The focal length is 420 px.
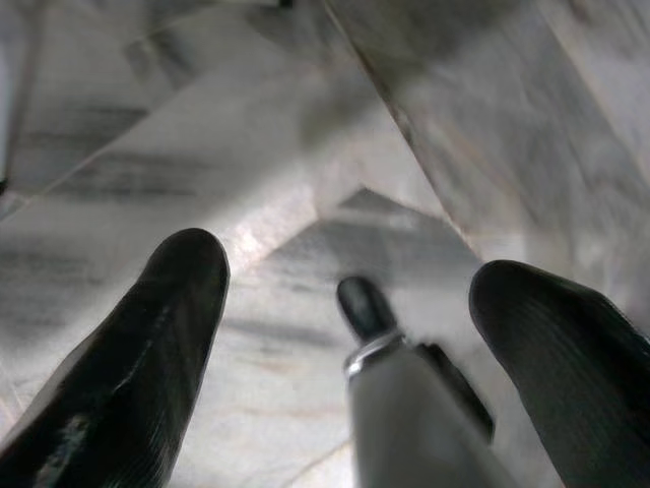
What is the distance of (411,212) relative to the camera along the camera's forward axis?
66.6 cm

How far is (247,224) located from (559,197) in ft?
1.667

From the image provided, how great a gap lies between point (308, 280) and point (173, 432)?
23.17 inches

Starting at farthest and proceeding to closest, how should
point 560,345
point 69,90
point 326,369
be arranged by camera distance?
point 69,90 → point 326,369 → point 560,345

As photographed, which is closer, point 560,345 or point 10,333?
point 560,345

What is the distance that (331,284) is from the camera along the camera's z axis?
65.9 centimetres

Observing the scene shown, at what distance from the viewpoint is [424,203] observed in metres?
0.667

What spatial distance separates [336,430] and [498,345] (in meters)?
0.610

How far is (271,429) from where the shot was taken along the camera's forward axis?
647mm

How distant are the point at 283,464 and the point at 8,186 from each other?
0.650 m

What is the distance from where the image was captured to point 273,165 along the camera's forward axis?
67.5cm

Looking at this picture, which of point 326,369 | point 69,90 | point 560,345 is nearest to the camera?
point 560,345

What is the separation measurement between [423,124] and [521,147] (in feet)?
0.544

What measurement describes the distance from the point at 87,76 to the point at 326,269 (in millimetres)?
565

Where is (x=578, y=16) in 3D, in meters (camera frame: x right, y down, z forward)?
(0.424, -0.397, 0.697)

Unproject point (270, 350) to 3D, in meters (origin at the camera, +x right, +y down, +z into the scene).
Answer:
(-0.092, 0.159, 0.654)

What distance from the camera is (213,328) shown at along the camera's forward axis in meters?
0.096

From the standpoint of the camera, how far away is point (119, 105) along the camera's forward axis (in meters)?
0.719

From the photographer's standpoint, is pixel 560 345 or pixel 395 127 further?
pixel 395 127

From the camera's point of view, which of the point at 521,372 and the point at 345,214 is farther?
the point at 345,214

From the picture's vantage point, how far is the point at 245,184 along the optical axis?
67.4 centimetres

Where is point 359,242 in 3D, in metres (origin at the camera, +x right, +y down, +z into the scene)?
(0.048, -0.011, 0.663)

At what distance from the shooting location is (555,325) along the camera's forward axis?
0.238ft
